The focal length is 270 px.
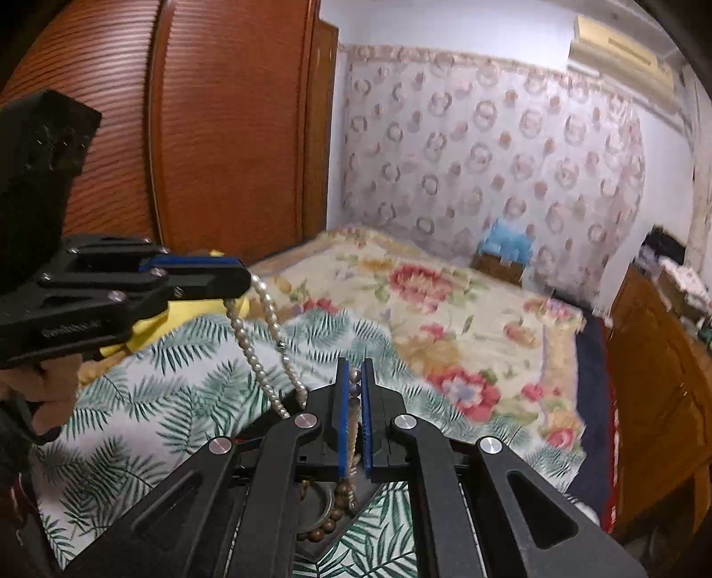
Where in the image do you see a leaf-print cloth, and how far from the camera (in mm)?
[147, 400], 273 mm

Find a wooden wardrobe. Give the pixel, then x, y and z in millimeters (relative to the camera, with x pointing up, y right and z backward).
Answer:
(200, 134), at (566, -524, -700)

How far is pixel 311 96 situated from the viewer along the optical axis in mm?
1018

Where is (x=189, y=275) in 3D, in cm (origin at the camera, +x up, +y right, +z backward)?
(1.1, -7.7, -11.2)

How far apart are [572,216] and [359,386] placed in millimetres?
1993

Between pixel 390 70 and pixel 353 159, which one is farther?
pixel 353 159

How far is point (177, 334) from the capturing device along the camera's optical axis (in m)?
0.39

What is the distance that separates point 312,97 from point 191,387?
129.5 centimetres

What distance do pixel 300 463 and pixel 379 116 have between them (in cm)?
221.2

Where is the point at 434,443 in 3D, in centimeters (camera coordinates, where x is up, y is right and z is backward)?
(-4.1, 2.3, -6.9)

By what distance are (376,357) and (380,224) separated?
1.73 metres

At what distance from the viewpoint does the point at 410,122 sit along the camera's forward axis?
5.424 feet

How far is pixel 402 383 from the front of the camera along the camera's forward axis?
1.941 ft

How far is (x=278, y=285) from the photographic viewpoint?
3.068 ft

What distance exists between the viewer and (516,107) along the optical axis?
1.23 m

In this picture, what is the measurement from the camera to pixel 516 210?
1.58 m

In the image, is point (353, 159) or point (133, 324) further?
point (353, 159)

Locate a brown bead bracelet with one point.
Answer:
(325, 525)

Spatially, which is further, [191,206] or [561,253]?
[561,253]

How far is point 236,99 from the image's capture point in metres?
0.74
